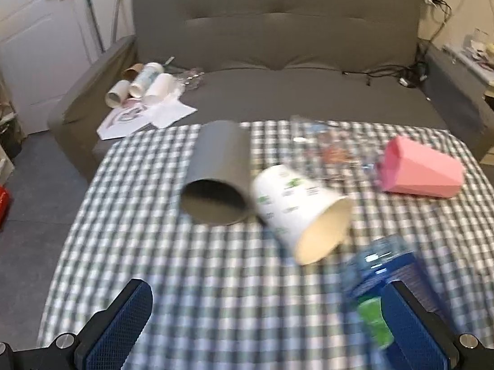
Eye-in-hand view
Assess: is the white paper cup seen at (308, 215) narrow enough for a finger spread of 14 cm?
Yes.
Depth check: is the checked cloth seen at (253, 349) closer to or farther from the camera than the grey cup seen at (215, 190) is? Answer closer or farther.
Closer.
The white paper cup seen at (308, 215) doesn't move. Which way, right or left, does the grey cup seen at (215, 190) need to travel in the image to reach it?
Right.
